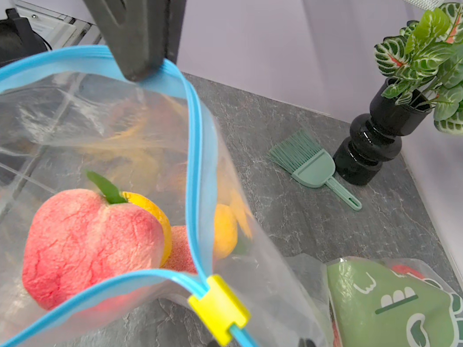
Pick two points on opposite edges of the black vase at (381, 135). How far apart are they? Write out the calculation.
True span ≈ 9.8 cm
Opposite edges: (358, 116), (400, 150)
Span in pixels = sqrt((400 - 358)^2 + (150 - 116)^2) = 54 px
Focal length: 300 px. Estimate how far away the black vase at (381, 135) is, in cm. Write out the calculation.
Distance from the camera = focal length * true span / span in pixels = 300 * 9.8 / 54 = 54.4 cm
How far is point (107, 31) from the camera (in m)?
0.087
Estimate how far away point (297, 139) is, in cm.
61.4
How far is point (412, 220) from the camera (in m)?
0.599
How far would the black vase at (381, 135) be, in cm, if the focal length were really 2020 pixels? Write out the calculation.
Distance from the camera = focal length * true span / span in pixels = 2020 * 9.8 / 54 = 366.6 cm
